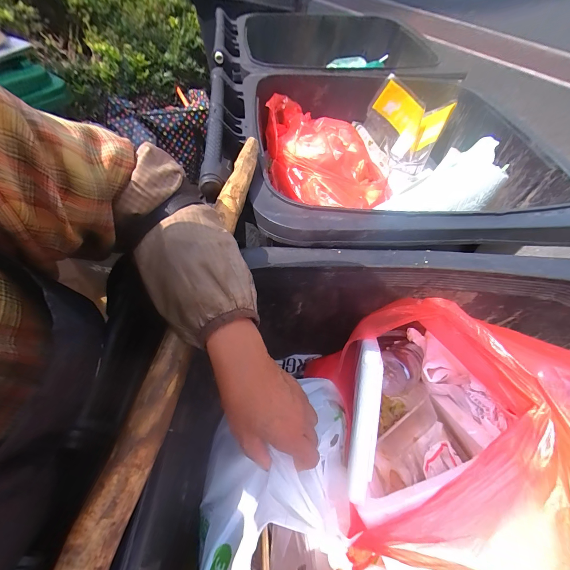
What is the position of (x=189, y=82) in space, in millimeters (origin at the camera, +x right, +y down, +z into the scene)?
(-541, -1150, 1592)

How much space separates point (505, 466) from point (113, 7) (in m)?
2.363

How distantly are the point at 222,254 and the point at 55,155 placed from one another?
0.463 feet

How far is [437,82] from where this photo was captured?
0.846 m

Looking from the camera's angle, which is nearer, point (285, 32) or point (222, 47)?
point (222, 47)

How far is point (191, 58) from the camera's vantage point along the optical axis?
1625 millimetres

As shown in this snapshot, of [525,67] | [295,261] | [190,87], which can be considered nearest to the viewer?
[295,261]

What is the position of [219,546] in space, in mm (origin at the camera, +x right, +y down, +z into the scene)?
(-62, 248, 266)

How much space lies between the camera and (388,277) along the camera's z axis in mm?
394

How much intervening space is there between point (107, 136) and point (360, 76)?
672 mm

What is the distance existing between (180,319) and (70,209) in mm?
119

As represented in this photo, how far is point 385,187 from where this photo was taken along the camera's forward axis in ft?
2.044

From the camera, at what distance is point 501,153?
0.637m

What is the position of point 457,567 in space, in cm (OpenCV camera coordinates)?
(13.0, 21.2, 21.0)

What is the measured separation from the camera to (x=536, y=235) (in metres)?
0.424

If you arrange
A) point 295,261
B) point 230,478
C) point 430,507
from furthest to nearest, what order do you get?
point 295,261, point 230,478, point 430,507

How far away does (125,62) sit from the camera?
4.652 feet

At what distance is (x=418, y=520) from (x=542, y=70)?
5.440 feet

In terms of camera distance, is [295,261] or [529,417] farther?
[295,261]

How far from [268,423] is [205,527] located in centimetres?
16.3

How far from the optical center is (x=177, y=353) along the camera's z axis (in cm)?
26.1

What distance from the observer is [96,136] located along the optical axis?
237 millimetres
